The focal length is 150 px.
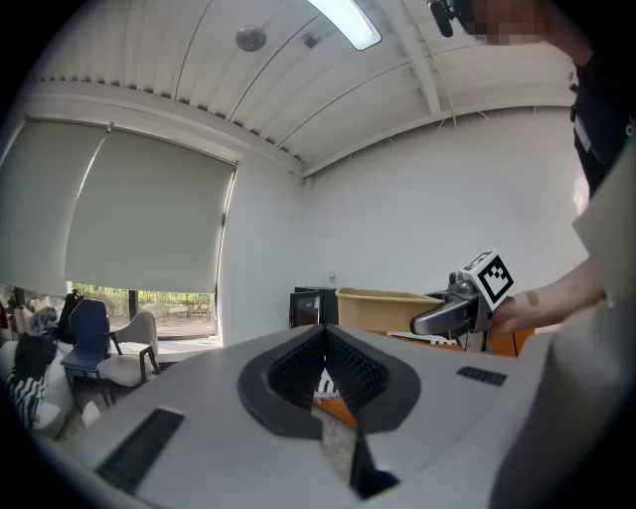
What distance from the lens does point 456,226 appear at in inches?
38.31

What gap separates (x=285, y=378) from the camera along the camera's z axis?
63 millimetres

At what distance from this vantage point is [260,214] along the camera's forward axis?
1745mm

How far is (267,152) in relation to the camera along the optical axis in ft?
5.652

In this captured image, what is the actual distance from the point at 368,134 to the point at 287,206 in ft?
4.639

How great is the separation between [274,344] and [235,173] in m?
2.223

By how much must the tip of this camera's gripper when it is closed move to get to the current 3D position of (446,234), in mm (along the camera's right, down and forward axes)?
(1043, -209, 917)

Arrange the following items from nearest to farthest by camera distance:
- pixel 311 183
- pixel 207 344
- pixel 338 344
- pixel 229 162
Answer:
pixel 338 344 < pixel 207 344 < pixel 229 162 < pixel 311 183

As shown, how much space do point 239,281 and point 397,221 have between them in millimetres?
1737

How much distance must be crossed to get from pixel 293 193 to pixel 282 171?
0.365 m

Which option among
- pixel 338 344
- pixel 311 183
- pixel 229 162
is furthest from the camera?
pixel 311 183

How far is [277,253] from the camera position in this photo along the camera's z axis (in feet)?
6.185

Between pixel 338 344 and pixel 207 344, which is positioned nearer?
pixel 338 344

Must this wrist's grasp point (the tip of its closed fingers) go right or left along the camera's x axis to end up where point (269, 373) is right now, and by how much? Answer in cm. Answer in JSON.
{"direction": "left", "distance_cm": 3.0}

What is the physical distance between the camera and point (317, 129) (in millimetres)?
1548

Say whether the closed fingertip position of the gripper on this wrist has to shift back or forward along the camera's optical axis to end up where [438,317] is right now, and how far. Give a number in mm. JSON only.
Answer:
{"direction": "forward", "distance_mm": 41}

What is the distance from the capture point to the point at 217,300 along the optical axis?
1.471 m

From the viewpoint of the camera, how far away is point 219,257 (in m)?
1.528

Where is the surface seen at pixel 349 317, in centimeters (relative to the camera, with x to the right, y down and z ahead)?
(3.7, 8.2, 17.9)

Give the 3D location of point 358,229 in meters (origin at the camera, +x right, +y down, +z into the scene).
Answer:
(0.421, -0.262, 1.617)

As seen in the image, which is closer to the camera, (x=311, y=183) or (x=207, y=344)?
(x=207, y=344)

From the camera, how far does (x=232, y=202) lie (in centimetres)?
148.4

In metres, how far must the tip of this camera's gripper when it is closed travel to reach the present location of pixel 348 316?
0.081

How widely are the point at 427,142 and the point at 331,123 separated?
3.582 ft

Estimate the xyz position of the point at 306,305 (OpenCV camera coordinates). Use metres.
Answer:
(-0.111, 0.437, 1.196)

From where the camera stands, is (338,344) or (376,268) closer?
(338,344)

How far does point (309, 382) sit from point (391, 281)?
141.9cm
